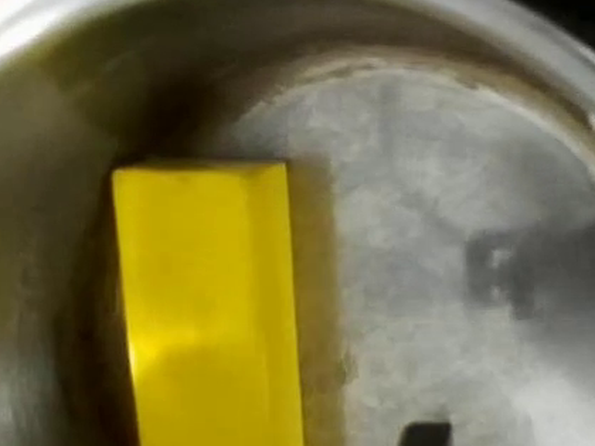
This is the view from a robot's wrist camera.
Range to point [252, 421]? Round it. 8 in.
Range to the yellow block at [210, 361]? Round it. 8 in.
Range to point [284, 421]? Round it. 9 in.
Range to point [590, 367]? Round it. 9 in.
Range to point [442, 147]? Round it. 9 in.
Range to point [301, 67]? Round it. 9 in.
